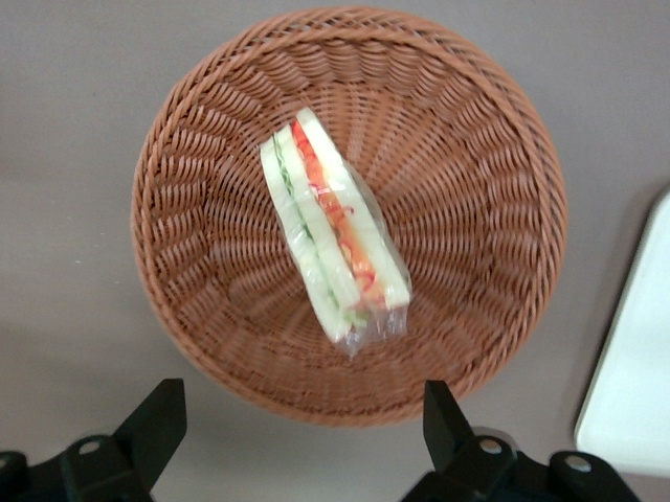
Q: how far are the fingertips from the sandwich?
approx. 0.082m
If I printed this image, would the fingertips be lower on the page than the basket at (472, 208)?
yes
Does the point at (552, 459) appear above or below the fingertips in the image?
below
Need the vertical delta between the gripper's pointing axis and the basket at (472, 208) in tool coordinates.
up 0.064m
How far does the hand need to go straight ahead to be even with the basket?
approx. 0.150m
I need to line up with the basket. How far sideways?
right 0.113m
